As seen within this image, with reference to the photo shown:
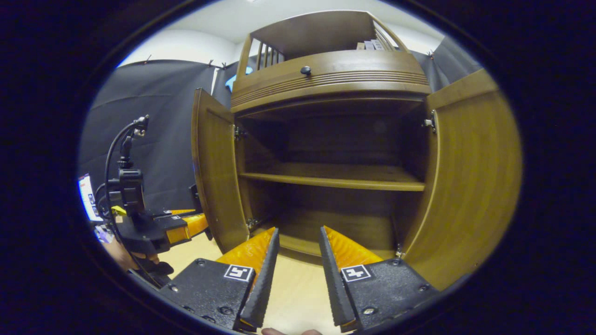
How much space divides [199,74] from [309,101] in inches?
42.42

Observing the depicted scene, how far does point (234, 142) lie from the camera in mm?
327

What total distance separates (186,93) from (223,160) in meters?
0.914

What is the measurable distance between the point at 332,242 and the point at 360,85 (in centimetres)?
24.0

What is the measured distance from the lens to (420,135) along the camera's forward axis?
0.235 meters

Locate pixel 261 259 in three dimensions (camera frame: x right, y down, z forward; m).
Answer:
(-0.025, 0.068, 0.083)

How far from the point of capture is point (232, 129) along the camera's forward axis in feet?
1.021

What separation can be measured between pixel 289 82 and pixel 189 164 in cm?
90.3

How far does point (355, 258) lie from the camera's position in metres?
0.080

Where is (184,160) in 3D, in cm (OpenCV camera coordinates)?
(-74.6, -7.7, 77.4)

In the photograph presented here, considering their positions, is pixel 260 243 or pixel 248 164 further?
pixel 248 164

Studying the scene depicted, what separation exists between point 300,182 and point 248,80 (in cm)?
29.0

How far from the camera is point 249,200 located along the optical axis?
1.257 ft

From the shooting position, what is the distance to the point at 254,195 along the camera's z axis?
0.411 meters

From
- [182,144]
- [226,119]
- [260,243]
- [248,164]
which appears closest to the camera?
[260,243]

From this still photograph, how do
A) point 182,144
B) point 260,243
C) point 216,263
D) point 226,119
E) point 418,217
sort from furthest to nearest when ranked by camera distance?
point 182,144 > point 226,119 > point 418,217 > point 260,243 > point 216,263

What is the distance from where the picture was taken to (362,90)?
0.607 feet

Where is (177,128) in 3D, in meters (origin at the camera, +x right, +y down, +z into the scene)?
(-0.793, -0.315, 0.708)

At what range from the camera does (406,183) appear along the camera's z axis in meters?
0.228

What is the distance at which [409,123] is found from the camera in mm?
305

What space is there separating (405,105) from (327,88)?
0.560ft

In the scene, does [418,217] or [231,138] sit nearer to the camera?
[418,217]

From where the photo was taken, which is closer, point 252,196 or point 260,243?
point 260,243
